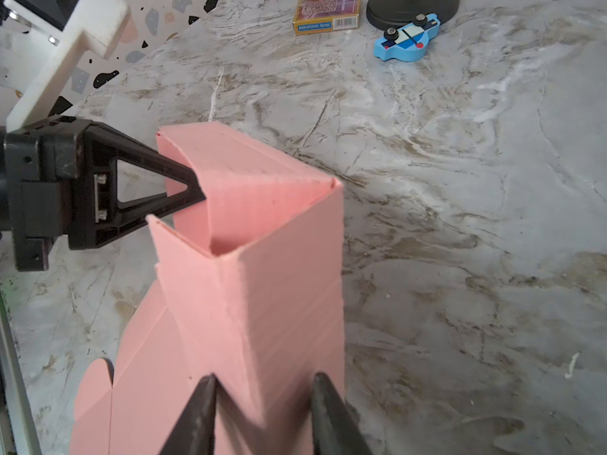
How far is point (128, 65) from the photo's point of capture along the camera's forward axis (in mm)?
547

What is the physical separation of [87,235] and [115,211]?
0.070 ft

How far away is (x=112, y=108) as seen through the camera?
43.8 centimetres

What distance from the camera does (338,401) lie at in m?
0.085

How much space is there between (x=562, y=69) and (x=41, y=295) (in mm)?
563

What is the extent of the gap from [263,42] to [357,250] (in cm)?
34.1

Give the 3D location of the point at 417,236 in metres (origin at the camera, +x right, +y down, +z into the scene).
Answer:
(0.091, 0.006, 0.282)

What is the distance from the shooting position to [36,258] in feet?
0.484

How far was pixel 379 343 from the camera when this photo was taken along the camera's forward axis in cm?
24.6

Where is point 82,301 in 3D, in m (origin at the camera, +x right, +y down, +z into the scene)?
(-0.211, 0.066, 0.289)

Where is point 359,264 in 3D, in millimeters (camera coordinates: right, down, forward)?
(43, 27, 276)

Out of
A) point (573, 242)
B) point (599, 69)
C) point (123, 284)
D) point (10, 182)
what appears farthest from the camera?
point (599, 69)

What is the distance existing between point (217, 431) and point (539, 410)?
0.208 metres

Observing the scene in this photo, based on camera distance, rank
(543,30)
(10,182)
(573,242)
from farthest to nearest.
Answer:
(543,30)
(573,242)
(10,182)

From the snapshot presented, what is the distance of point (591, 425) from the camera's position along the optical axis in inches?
8.42

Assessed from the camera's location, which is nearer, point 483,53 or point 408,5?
point 483,53

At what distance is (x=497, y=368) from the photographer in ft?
0.760

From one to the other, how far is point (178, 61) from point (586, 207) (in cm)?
50.5

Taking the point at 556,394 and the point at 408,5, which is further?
the point at 408,5

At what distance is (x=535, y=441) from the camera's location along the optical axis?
212 millimetres

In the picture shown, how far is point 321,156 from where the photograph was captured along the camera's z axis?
0.338m

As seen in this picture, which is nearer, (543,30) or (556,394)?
(556,394)

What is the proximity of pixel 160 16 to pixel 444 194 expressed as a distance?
56.5 centimetres
